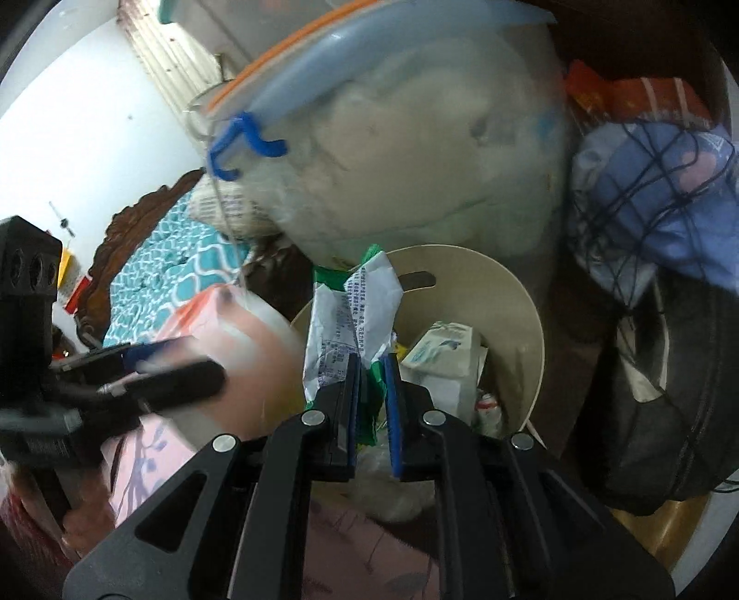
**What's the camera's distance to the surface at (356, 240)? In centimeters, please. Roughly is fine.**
31

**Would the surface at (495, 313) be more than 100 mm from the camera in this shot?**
Yes

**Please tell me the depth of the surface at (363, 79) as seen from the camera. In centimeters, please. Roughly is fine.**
14

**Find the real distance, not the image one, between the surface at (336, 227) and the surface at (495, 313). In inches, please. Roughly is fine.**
8

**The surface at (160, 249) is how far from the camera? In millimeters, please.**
1535

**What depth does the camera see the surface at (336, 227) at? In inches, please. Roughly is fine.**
12

